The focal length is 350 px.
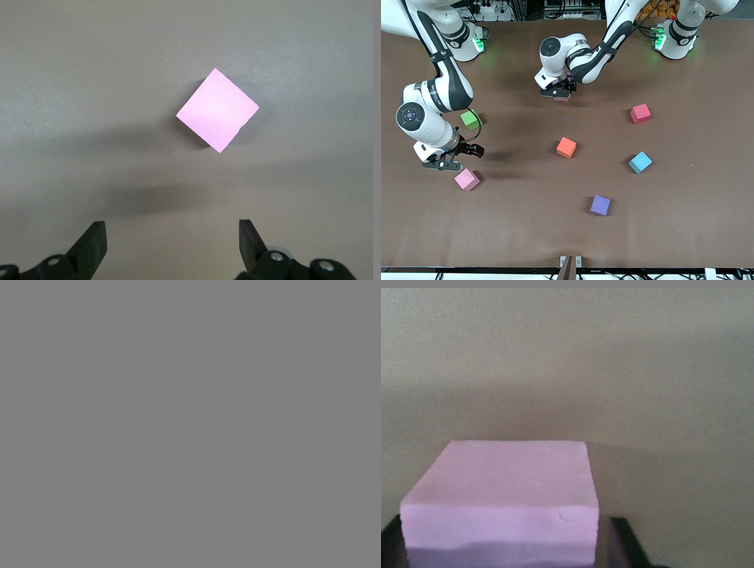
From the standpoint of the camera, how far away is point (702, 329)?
15.1 centimetres

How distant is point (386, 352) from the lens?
5.76 inches

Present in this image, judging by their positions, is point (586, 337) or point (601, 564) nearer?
point (586, 337)

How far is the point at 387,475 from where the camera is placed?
166mm

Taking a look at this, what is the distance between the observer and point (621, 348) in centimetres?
15.1

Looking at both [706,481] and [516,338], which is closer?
[516,338]

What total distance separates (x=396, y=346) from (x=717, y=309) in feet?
0.453

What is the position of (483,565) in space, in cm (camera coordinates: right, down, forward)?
(-2.8, 4.5, 11.5)

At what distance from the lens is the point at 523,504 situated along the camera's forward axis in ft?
0.361

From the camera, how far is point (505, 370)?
0.151 meters

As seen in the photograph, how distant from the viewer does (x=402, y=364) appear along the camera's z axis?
148 millimetres

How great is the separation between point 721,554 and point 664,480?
5.3 cm

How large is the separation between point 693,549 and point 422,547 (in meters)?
0.134

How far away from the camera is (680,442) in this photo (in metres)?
0.167

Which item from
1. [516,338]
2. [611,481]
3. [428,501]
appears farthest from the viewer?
[611,481]

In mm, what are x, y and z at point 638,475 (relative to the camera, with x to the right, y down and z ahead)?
(33, 22, 171)

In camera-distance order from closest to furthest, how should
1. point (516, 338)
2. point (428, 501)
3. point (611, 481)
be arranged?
point (428, 501)
point (516, 338)
point (611, 481)

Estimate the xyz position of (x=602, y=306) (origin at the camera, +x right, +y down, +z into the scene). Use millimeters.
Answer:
(15, -51, 144)

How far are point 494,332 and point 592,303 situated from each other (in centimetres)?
4.3

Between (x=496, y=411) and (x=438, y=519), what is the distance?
0.061 m

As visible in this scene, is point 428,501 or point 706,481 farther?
point 706,481

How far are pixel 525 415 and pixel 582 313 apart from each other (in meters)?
0.051

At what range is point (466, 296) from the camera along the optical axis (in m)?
0.140
